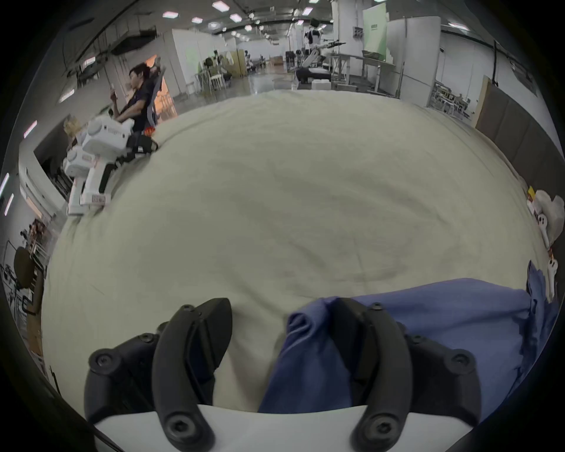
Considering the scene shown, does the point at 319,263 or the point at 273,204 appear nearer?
the point at 319,263

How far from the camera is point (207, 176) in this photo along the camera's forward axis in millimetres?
194

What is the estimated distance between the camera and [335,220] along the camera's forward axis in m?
0.138

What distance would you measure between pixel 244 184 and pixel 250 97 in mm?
457

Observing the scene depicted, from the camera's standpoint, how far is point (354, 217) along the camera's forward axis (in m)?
0.138

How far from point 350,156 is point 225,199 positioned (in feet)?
0.527

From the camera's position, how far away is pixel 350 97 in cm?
37.9

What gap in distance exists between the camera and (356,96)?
39.3 cm

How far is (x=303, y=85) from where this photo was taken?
243.6 cm

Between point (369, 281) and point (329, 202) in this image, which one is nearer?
point (369, 281)

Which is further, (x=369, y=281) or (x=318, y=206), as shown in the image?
(x=318, y=206)

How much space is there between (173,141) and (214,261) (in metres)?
0.354

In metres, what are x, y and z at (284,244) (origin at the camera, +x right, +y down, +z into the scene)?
(0.001, 0.015, 0.130)

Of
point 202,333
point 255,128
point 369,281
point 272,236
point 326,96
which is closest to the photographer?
point 202,333

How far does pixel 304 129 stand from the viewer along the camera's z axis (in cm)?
24.4

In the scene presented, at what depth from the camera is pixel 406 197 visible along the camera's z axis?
146 millimetres

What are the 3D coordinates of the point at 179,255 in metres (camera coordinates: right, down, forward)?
(-0.096, 0.027, 0.133)

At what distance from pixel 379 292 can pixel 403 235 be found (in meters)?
0.058

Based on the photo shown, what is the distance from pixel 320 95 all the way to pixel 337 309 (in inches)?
21.06

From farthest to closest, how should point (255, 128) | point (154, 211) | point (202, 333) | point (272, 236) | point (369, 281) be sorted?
point (255, 128)
point (154, 211)
point (272, 236)
point (369, 281)
point (202, 333)

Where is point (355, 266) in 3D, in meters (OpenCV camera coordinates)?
(0.054, 0.029, 0.114)

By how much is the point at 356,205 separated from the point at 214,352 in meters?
0.160

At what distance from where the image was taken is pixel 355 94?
41.3 cm
